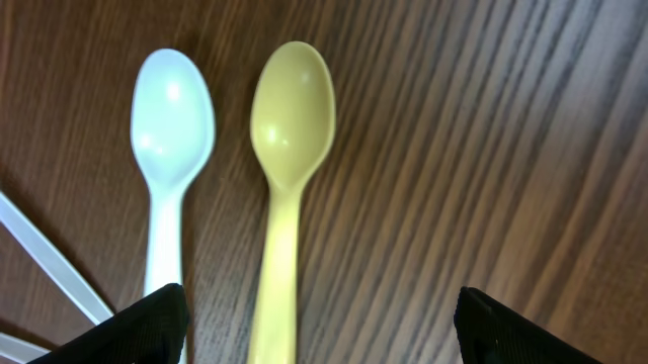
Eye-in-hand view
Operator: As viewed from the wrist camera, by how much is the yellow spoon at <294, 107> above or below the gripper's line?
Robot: Move 4.4 cm up.
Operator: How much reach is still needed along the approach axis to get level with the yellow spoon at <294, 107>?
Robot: 5.7 cm forward.
